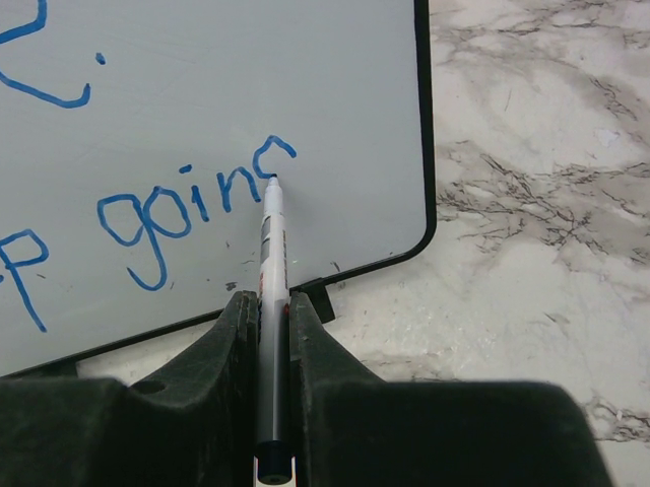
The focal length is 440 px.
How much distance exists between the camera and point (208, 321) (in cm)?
24.8

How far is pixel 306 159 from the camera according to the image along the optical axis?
0.203 metres

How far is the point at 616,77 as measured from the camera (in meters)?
0.328

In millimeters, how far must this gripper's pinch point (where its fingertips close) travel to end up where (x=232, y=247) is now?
82

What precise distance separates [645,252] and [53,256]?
0.340m

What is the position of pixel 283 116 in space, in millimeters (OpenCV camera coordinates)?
(-18, -54, 188)

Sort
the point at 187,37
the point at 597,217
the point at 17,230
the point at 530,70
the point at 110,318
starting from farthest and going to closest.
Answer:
the point at 530,70
the point at 597,217
the point at 110,318
the point at 17,230
the point at 187,37

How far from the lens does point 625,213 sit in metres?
0.297

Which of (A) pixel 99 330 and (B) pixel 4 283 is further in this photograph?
(A) pixel 99 330

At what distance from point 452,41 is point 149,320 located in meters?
0.289

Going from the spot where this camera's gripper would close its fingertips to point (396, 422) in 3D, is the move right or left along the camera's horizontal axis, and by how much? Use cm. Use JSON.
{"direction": "right", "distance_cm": 2.2}

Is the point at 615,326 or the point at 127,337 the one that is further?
the point at 615,326

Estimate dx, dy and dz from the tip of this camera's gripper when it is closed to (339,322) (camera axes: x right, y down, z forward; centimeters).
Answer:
(2.5, 2.8, 12.3)

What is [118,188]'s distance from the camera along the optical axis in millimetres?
188

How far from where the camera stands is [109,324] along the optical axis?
0.231 m

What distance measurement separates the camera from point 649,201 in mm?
300

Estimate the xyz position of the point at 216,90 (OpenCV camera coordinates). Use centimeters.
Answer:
(-4.4, -6.1, 17.5)

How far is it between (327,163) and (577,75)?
0.231 meters

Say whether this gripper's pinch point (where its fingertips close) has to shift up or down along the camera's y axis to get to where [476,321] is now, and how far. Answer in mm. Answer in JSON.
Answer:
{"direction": "down", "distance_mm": 27}

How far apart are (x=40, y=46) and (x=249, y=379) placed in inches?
5.83

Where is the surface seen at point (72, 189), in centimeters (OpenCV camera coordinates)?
(-10.9, -2.3, 18.3)

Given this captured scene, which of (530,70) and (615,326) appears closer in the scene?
(615,326)

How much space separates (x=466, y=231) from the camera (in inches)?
11.46

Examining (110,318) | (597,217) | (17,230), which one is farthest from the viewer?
(597,217)

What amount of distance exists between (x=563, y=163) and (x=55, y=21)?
30.0 centimetres

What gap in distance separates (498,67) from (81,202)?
293mm

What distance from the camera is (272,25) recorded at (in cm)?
16.6
